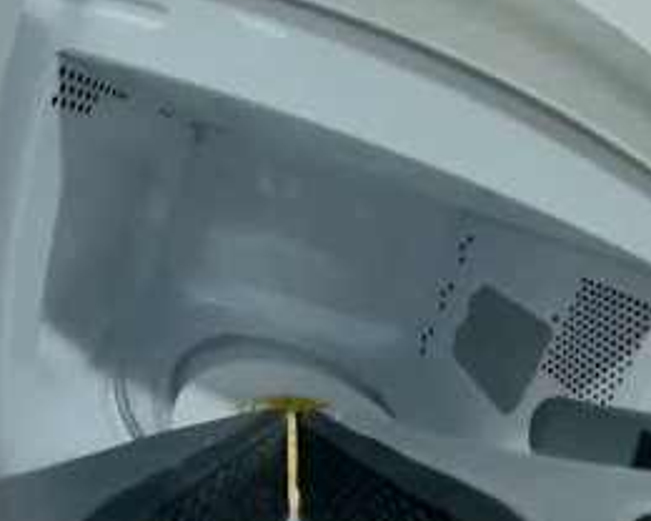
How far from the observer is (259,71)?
0.325ft

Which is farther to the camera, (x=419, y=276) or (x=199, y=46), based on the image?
(x=419, y=276)

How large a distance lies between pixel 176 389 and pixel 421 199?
289mm

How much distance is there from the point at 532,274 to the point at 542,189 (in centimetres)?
17.0

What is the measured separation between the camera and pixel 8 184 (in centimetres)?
9.7

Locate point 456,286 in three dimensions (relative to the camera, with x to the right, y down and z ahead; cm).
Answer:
(12.8, 2.6, 36.2)

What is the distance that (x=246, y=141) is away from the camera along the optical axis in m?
0.35

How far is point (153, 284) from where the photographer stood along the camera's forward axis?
0.34 m

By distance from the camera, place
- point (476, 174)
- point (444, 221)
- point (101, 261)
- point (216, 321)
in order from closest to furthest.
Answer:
point (476, 174) < point (101, 261) < point (216, 321) < point (444, 221)

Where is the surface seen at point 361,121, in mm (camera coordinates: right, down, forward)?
(11, -41, 106)

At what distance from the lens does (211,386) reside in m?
0.23

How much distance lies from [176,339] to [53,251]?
158 mm

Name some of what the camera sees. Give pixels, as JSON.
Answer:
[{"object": "round glass plate", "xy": [206, 374]}]

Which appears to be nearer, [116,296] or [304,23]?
[304,23]

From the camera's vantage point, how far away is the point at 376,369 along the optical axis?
14.62 inches

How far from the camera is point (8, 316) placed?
0.11 m

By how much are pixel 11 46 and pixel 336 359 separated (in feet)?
1.13

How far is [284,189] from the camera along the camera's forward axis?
372 millimetres
